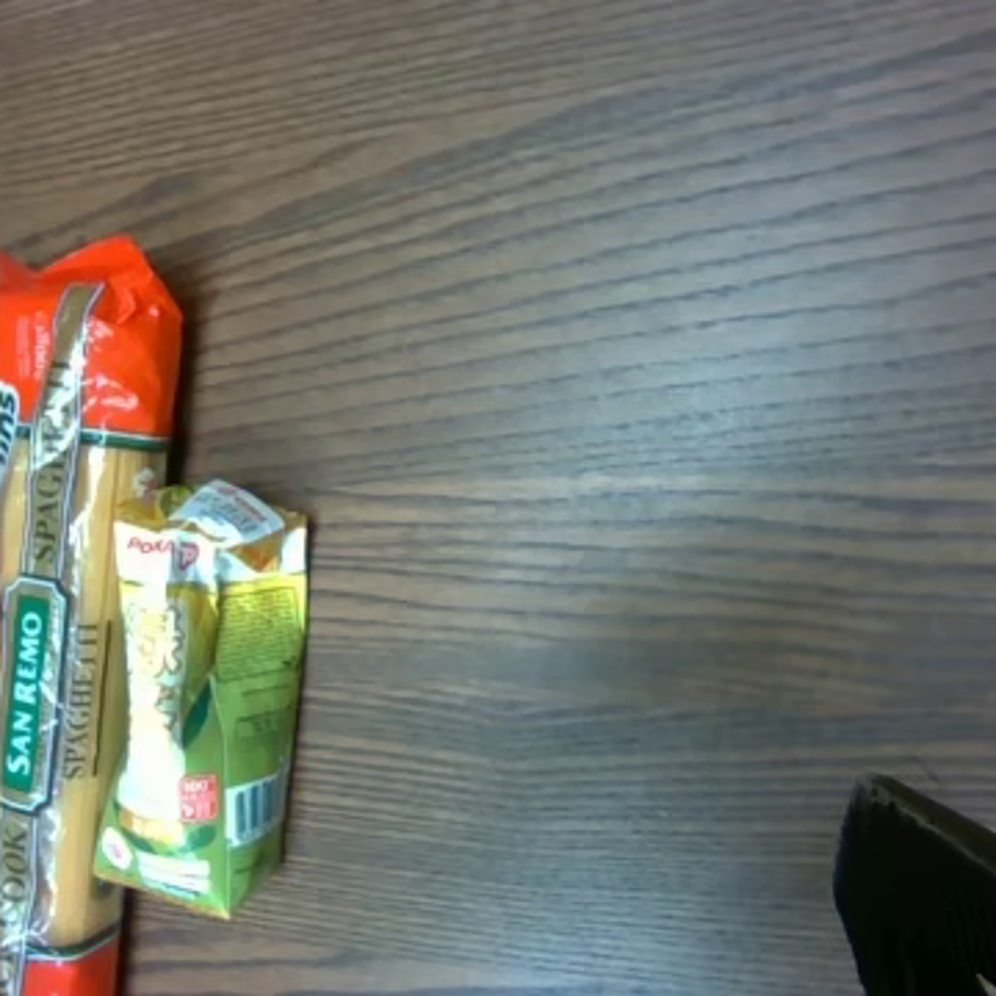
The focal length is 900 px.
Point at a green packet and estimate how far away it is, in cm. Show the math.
Pixel: (214, 549)
Opposite edges: (190, 907), (215, 481)
Size in the image = sqrt((215 - 190)**2 + (907 - 481)**2) = 427 px
Actual size ~ 13.7 cm
Depth = focal length * actual size / size in the image = 900 * 13.7 / 427 = 28.9 cm
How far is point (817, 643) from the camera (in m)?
0.26
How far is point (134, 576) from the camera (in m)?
0.28
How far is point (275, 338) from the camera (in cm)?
32.0
